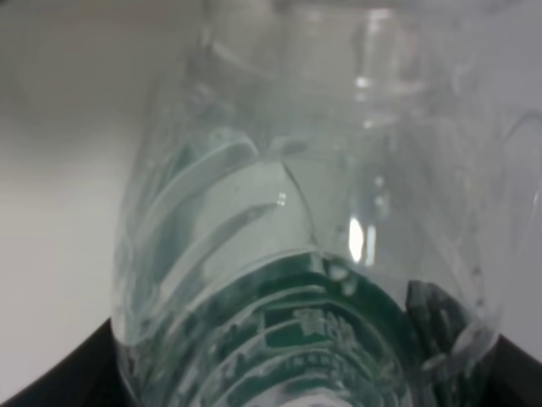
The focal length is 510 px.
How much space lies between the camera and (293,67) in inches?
9.27

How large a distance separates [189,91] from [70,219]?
0.070 metres

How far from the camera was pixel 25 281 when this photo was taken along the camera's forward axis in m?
0.184

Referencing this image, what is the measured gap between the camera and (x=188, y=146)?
0.721 ft

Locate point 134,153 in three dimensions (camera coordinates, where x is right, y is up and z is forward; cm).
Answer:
(-5.4, 2.1, 20.4)

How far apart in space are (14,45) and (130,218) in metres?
0.078

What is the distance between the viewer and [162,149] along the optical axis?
0.213 metres

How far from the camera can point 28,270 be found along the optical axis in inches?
7.22

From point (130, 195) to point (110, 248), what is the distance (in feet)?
0.076

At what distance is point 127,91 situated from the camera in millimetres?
193

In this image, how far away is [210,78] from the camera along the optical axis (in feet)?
0.718

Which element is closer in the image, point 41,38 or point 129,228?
point 41,38

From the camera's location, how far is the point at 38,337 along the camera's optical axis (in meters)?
0.194

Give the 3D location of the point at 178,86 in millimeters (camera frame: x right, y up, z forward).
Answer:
(-37, 50, 210)

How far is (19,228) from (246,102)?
107 millimetres

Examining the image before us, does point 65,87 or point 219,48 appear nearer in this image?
point 65,87

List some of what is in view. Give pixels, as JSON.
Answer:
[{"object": "drink", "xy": [287, 281]}]
